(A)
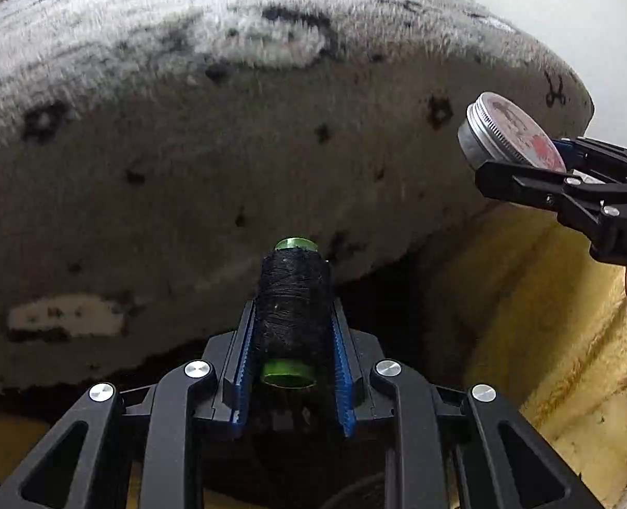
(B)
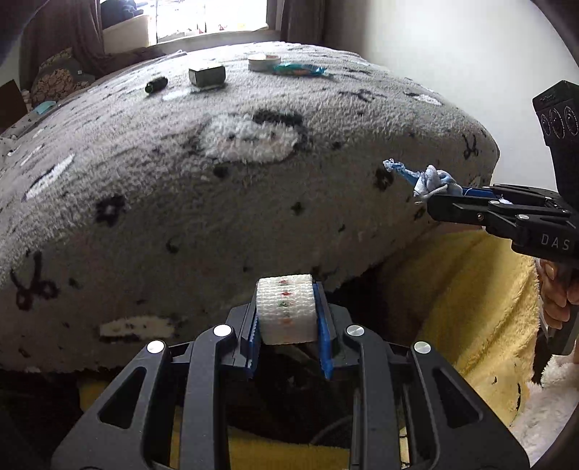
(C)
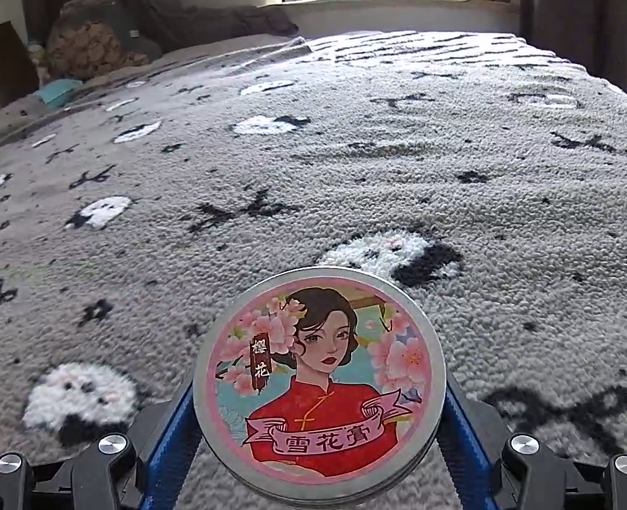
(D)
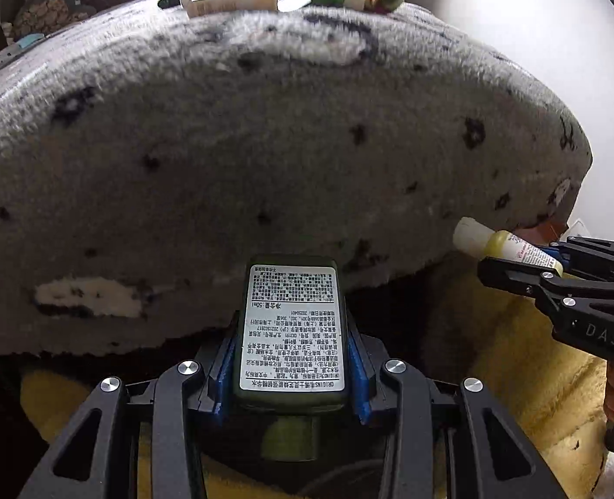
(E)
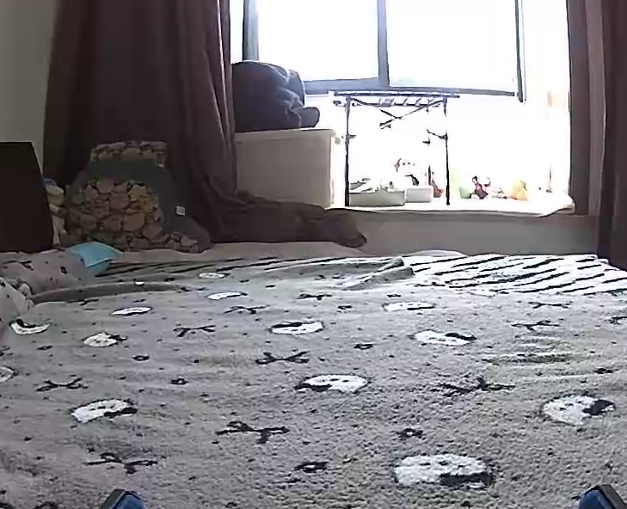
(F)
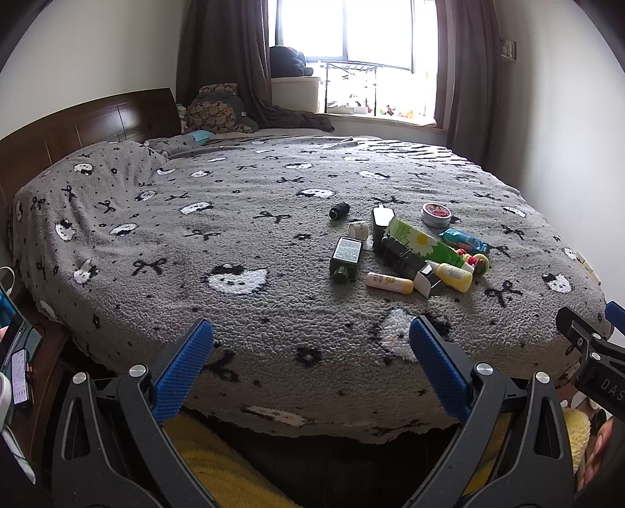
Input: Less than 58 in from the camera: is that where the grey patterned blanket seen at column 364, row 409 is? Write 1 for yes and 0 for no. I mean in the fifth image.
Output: 1
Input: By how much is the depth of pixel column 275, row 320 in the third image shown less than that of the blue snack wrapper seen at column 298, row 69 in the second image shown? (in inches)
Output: 7.7 in
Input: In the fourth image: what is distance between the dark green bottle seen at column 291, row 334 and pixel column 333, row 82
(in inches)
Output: Around 4.5 in
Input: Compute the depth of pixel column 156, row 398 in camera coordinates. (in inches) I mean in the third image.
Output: Around 7.4 in
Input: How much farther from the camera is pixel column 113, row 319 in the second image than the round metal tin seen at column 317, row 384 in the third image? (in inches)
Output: 1.9 in
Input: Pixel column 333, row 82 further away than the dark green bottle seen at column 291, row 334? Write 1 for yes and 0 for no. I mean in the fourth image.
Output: 1
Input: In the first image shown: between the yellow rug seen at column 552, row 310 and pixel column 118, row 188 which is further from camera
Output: The yellow rug seen at column 552, row 310
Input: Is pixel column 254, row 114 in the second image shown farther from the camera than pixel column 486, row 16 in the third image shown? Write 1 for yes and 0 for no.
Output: 0
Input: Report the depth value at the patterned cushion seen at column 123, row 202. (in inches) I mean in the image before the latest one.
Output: Around 72.3 in
